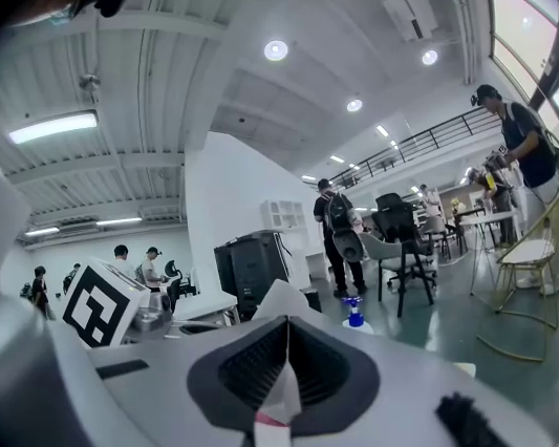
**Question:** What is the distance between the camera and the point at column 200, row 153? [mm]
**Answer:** approximately 2009 mm

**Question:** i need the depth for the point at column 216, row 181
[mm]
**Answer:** approximately 2808 mm

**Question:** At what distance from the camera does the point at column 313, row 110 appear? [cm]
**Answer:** approximately 543.7 cm

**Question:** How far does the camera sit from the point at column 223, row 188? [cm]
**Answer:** approximately 287.0 cm

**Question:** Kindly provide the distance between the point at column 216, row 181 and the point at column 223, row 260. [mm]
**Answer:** approximately 1538 mm

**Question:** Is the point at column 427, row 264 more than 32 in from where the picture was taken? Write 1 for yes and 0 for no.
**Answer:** 1

